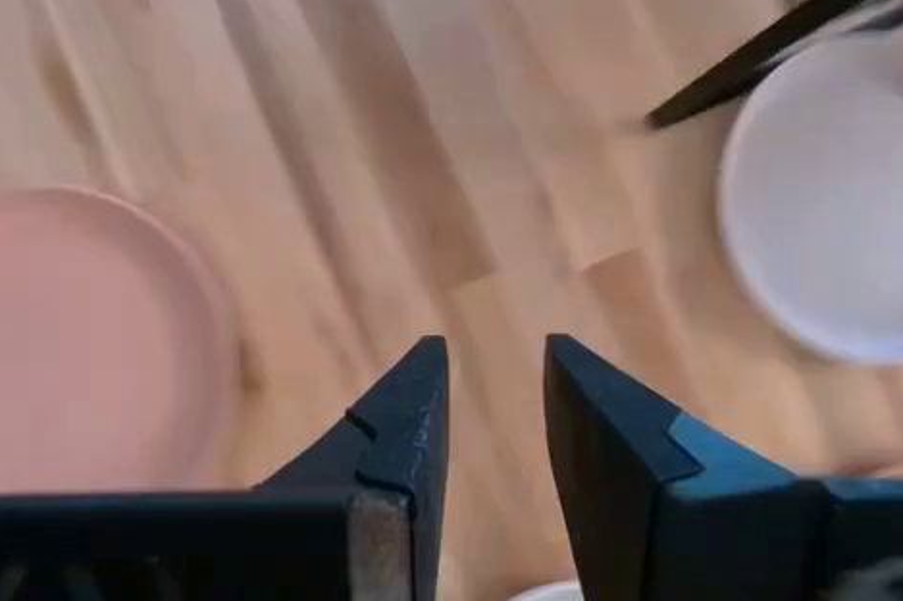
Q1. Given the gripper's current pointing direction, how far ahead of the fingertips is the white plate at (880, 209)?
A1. 26.1cm.

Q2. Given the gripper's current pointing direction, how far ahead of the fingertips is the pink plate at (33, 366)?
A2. 19.8cm.

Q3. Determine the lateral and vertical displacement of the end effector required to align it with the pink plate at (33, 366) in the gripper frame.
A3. 23.4cm left; 12.0cm down.

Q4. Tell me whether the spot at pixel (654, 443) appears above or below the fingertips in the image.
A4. Below.

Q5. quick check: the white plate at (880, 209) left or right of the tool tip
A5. Right.

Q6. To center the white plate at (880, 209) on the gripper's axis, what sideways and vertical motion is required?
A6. 25.1cm right; 4.8cm down.

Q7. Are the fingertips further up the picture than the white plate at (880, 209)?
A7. No.

